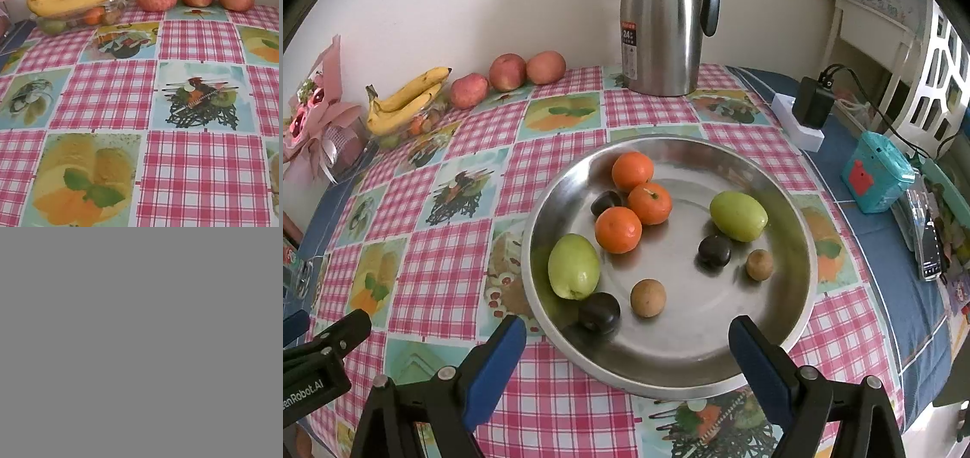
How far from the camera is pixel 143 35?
1.255ft

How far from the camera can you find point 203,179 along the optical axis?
0.694 feet

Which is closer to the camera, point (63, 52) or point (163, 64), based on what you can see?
point (163, 64)

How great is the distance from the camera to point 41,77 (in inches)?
14.06

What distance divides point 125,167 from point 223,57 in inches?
8.38

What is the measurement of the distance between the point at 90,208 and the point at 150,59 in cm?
22.1

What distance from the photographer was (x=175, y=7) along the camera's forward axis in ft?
1.514

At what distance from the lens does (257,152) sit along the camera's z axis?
222 mm

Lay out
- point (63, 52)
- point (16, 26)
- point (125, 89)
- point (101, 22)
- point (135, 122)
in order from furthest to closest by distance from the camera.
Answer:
point (16, 26) > point (101, 22) > point (63, 52) > point (125, 89) > point (135, 122)

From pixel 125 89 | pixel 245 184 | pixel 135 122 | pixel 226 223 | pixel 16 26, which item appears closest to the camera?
pixel 226 223

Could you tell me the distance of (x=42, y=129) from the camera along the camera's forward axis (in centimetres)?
28.1

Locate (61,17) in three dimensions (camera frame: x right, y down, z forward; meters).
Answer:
(-0.145, -0.189, 0.414)

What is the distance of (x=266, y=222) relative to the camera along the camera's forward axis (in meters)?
0.174

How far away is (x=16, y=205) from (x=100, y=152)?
0.362 ft

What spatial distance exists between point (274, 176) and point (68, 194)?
0.207m

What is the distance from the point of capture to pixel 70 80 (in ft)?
1.106

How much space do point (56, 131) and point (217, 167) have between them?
0.615 feet

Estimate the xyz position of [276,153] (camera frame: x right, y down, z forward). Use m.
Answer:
(0.143, 0.035, 0.218)

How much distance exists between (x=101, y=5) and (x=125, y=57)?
134 mm

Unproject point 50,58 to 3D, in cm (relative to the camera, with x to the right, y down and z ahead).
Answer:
(-15.0, -10.0, 38.4)

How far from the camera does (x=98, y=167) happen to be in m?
0.235

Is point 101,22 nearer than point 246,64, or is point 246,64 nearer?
point 246,64

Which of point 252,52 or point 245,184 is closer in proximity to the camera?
point 245,184
